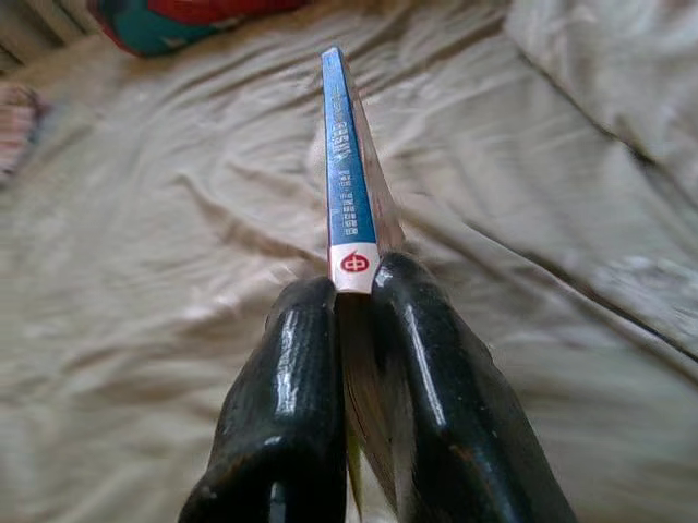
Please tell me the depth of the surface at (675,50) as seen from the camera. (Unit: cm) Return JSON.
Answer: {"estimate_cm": 26.9}
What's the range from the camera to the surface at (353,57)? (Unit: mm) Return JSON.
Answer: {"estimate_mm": 602}
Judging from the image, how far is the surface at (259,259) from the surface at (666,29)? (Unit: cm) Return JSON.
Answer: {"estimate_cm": 34.4}
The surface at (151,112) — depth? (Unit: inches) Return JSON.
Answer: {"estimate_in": 30.5}
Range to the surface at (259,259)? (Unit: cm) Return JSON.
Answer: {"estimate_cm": 39.9}
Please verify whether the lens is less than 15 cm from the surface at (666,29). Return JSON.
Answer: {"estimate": false}
